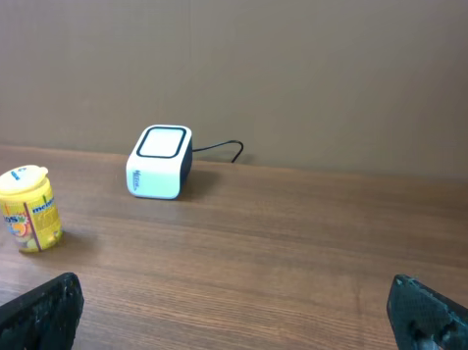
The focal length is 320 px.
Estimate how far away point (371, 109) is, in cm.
57.3
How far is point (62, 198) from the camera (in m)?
0.520
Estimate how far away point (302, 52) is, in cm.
55.5
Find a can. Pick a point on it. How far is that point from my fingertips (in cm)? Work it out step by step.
Where the fingertips would meet: at (234, 289), depth ≈ 9.5 cm
Can: at (24, 191), depth ≈ 36.2 cm
Forward = object depth - fingertip depth = 36.2 - 9.5 = 26.7 cm
Right of the fingertips ≈ -24.2 cm
Down from the fingertips ≈ -1.3 cm
Distance = sqrt(forward^2 + right^2 + down^2) = sqrt(26.7^2 + (-24.2)^2 + (-1.3)^2) = 36.1 cm
